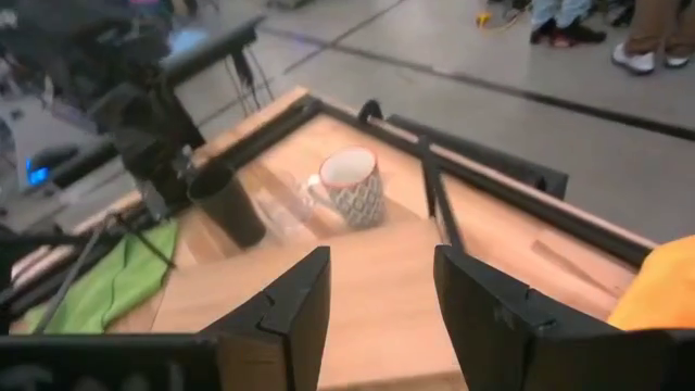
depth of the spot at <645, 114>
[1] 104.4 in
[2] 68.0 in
[2] 68.0 in
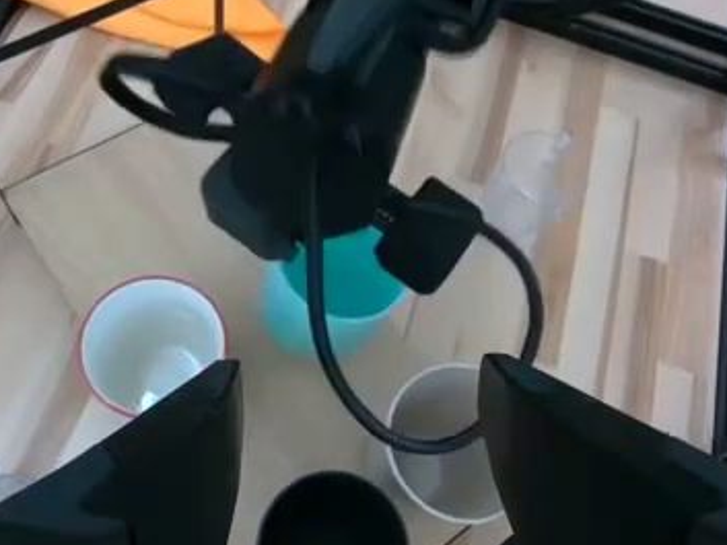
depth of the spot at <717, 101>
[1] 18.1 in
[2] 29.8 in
[2] 29.8 in
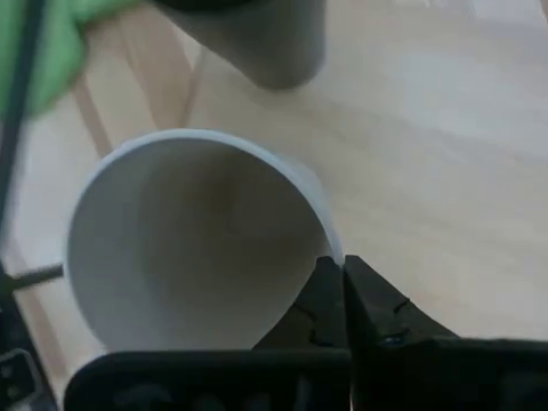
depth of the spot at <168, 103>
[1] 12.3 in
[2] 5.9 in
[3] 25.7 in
[1] 12.3 in
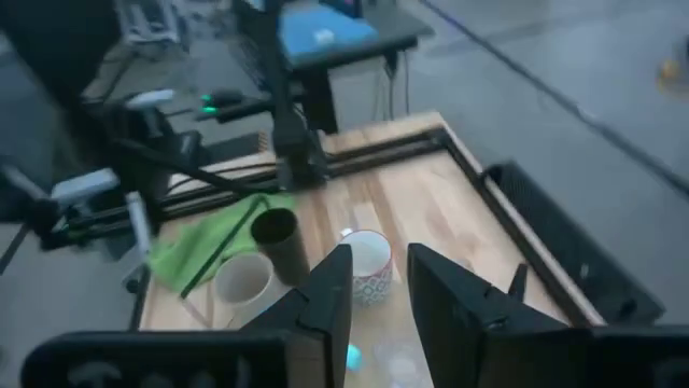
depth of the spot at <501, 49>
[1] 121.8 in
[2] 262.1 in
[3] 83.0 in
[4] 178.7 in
[1] 121.8 in
